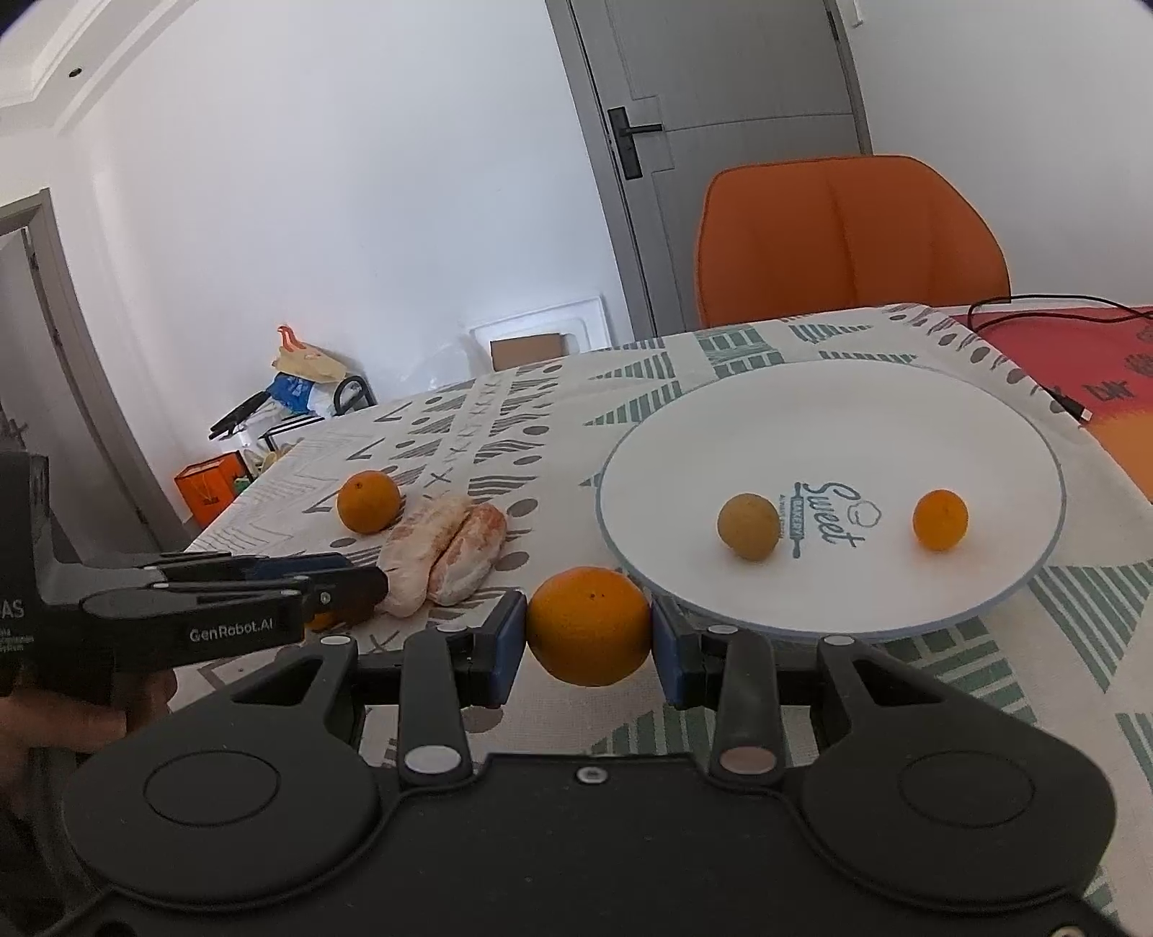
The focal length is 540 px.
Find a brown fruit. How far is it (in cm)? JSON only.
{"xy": [746, 522], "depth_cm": 21.1}
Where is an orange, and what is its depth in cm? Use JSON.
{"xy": [586, 629], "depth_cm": 12.1}
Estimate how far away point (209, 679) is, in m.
0.234
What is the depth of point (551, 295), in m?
1.673
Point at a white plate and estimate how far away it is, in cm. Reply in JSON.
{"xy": [847, 444], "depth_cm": 26.3}
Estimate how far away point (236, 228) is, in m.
1.570
